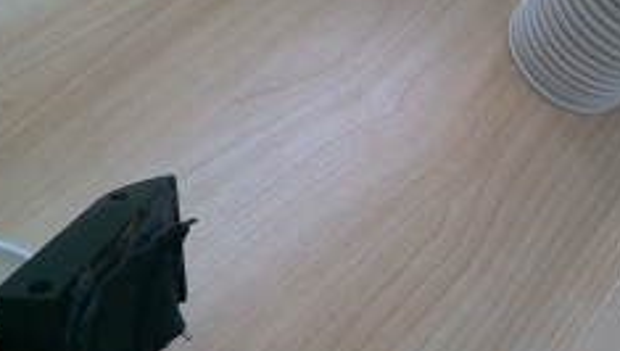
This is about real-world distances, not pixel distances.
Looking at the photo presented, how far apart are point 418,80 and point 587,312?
0.127m

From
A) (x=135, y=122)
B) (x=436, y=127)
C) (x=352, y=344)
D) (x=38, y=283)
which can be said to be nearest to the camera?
(x=38, y=283)

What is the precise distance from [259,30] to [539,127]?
138 millimetres

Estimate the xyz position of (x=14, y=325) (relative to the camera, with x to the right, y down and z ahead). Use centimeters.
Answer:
(-3.3, 1.7, 6.5)

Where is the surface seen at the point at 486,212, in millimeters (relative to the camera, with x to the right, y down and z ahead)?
(77, 16, 245)

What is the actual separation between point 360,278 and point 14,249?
0.128 meters

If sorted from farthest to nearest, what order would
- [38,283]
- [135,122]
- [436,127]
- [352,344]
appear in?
[436,127] > [135,122] > [352,344] > [38,283]

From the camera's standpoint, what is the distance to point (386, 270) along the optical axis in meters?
0.227

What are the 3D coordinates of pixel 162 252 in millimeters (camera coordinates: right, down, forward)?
(-22, 11, 86)

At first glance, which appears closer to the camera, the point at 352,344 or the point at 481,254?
the point at 352,344

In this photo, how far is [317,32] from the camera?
0.870 feet

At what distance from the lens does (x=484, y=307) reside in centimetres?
22.8

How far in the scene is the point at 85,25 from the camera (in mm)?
248

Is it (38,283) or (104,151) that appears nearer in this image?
(38,283)

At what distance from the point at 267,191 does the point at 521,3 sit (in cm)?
16.1

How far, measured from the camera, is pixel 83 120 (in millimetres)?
231

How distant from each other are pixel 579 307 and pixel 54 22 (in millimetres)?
250

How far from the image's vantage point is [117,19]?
0.251 metres

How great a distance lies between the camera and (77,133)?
229 mm

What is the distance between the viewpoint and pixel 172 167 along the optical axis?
230 mm

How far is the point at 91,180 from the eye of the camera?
223 mm
